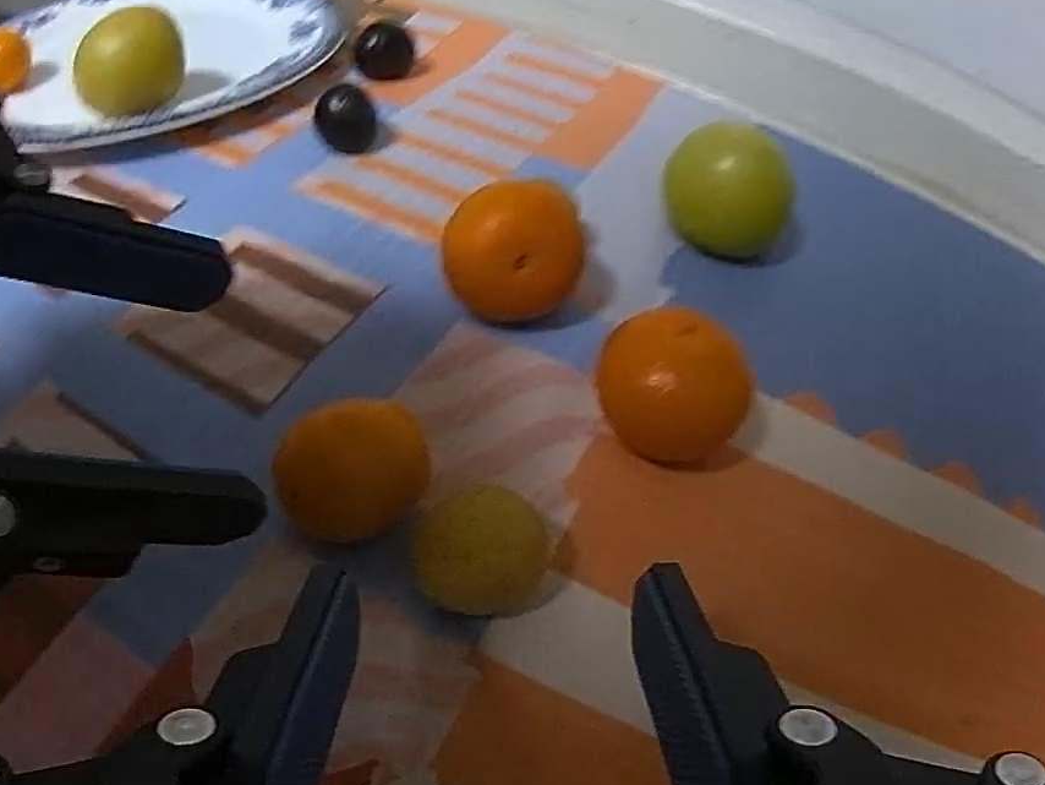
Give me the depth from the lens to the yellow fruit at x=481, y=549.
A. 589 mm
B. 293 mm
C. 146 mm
C. 146 mm
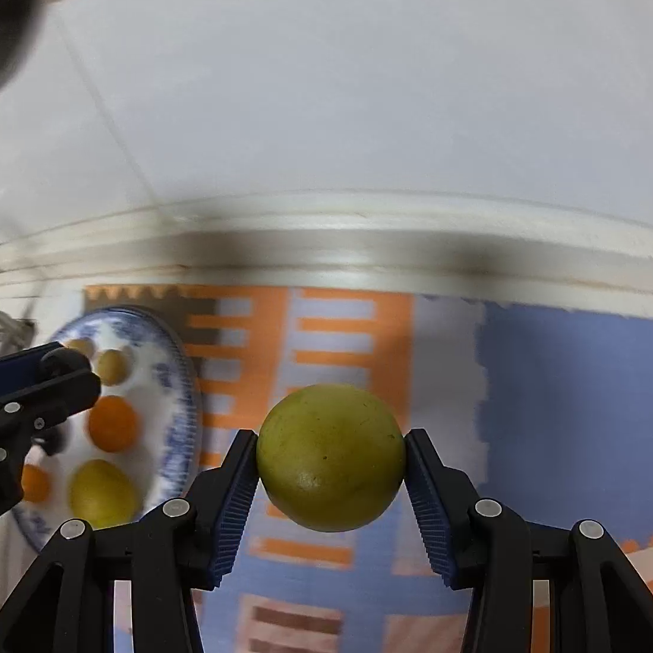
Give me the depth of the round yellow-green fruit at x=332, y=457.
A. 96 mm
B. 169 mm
A. 96 mm
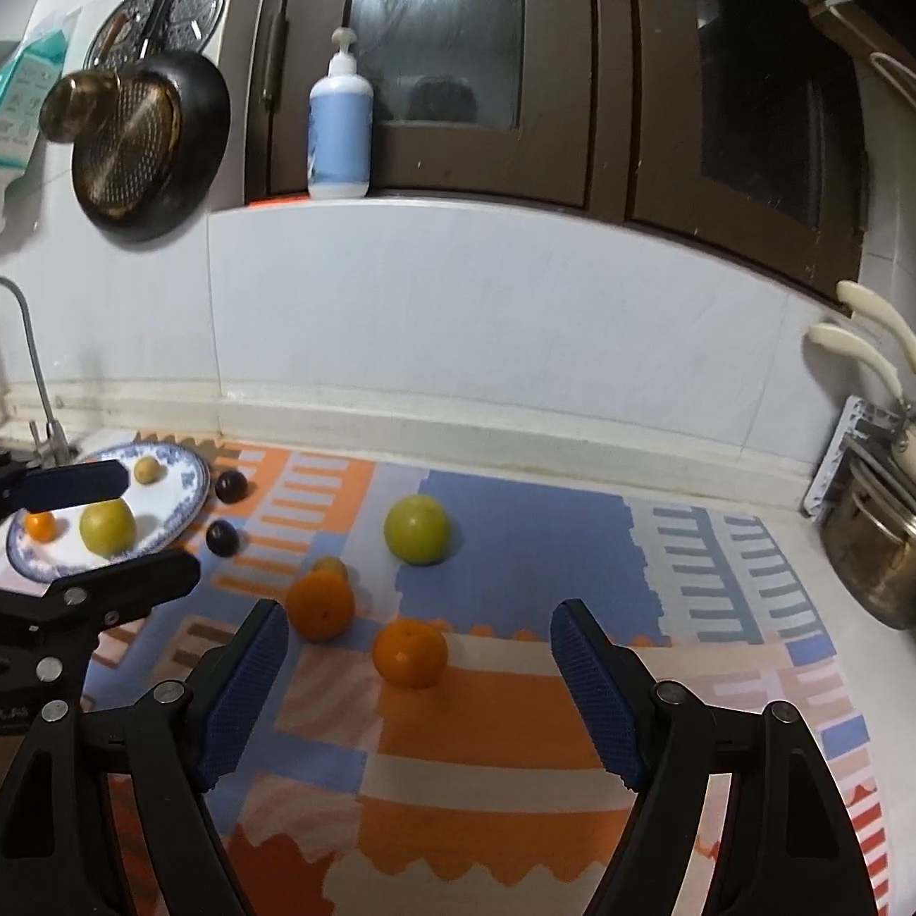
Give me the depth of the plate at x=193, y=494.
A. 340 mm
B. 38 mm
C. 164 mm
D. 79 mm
A. 340 mm
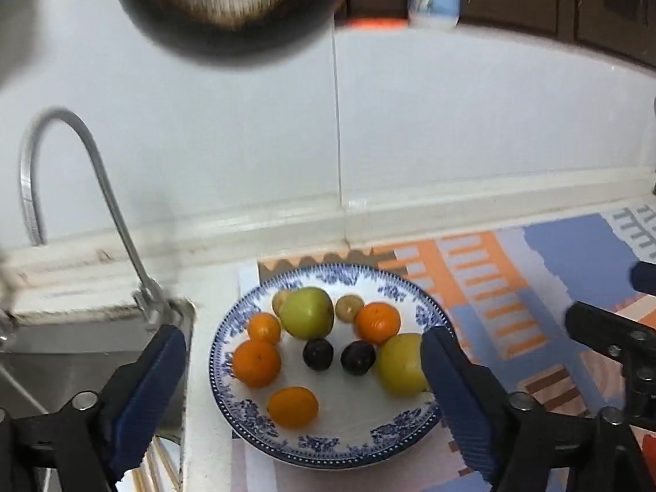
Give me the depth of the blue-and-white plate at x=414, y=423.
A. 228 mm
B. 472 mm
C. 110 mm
A. 228 mm
